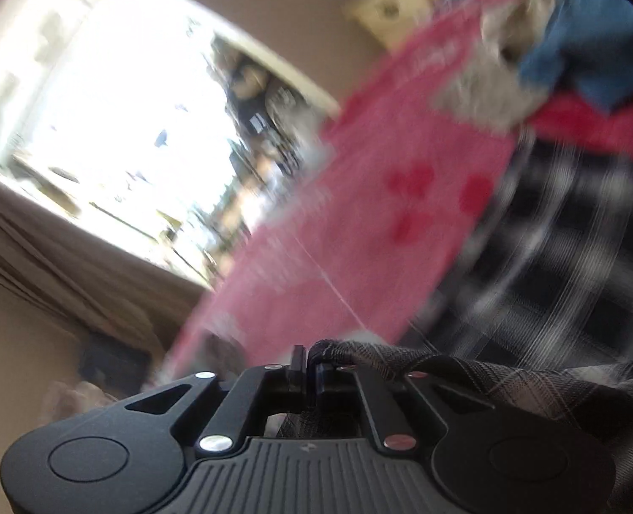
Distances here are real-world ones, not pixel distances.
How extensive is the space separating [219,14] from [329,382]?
5.141 feet

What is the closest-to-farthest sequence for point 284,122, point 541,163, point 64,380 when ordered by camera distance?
point 541,163 → point 64,380 → point 284,122

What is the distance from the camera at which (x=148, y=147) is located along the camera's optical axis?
2.42 meters

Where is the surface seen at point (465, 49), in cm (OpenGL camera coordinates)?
(21.8, 30.8, -34.9)

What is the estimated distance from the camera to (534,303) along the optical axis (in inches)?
6.48

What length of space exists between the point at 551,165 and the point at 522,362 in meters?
0.16

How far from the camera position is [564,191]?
0.17 metres

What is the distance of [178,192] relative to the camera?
2704 mm

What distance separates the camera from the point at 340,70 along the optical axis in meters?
1.31

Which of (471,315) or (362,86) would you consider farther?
(362,86)

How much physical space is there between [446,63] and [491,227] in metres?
0.31

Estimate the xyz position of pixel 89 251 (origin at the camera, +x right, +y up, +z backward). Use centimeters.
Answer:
(-110.8, 4.6, -125.0)

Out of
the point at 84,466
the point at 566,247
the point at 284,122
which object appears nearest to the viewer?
the point at 84,466

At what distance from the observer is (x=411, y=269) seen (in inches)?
10.67

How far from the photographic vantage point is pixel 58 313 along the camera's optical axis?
1.22m

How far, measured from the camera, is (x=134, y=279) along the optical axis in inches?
54.94

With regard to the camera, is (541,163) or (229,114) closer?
(541,163)

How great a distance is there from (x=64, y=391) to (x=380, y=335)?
53.7 centimetres

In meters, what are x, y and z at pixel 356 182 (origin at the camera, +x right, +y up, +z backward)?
(0.053, 0.099, -0.405)

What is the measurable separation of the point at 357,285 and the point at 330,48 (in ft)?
4.48

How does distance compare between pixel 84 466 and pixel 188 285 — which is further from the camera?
pixel 188 285

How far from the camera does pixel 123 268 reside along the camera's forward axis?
4.451 ft

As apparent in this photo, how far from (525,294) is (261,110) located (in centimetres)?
188.5
